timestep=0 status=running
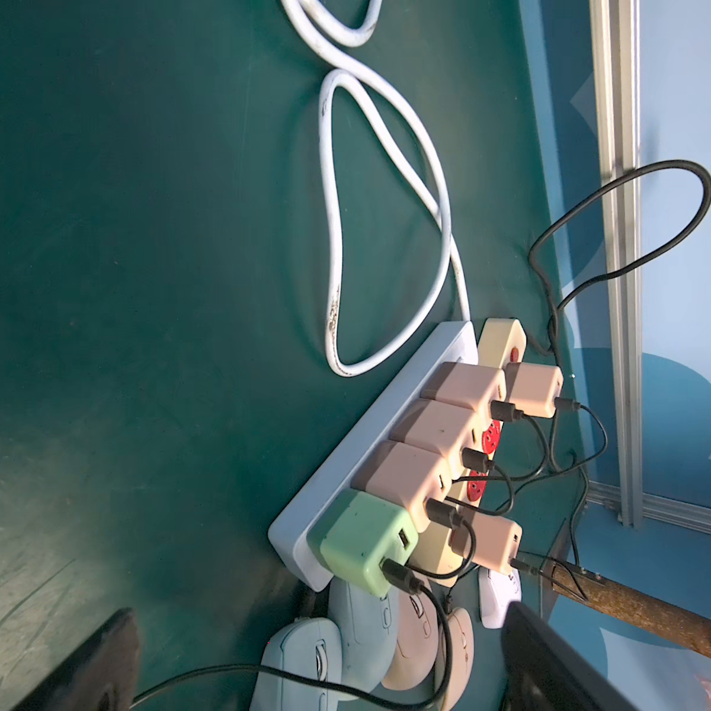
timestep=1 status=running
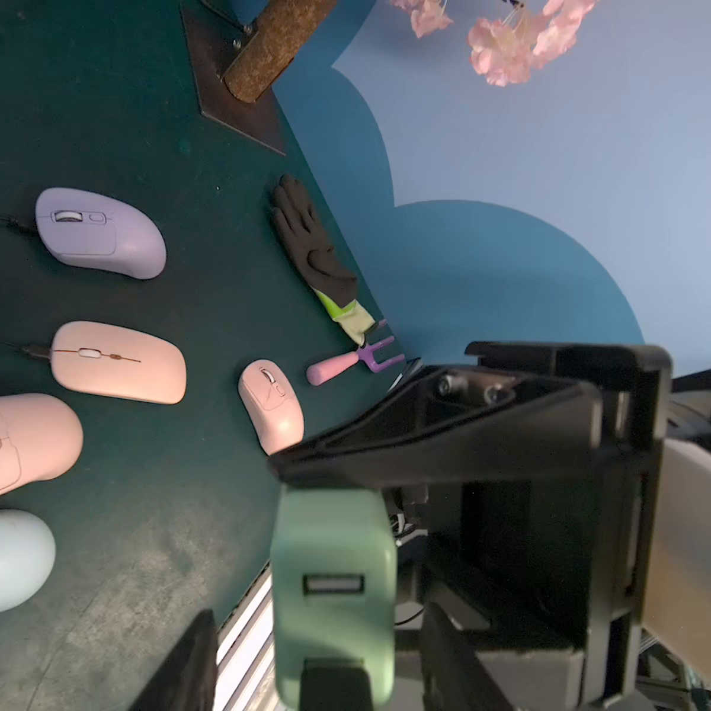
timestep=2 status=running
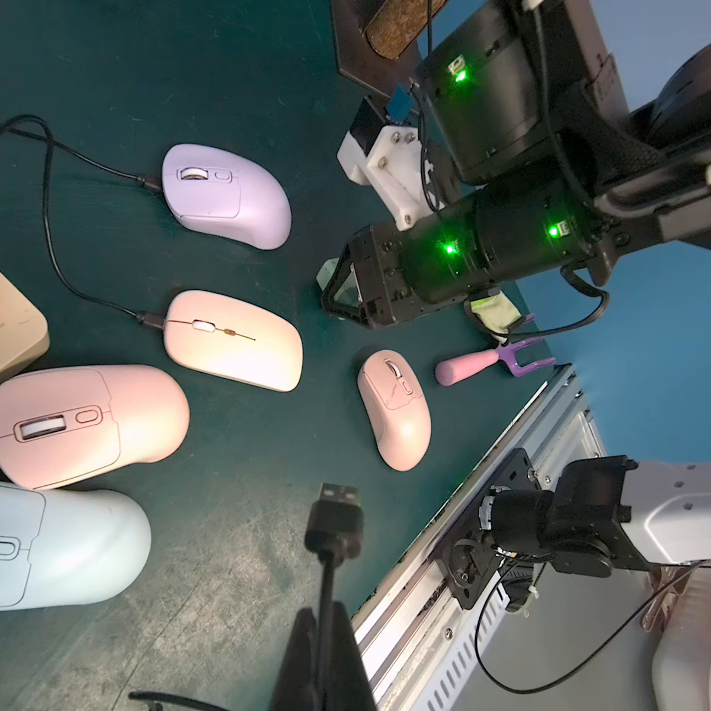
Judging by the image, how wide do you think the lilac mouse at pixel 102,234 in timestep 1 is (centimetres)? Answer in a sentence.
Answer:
That'd be about 6 cm.
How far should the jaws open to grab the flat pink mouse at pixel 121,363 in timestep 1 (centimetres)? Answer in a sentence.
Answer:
I'd estimate 6 cm.
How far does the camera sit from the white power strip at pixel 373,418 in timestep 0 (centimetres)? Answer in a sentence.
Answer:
It's 27 cm away.
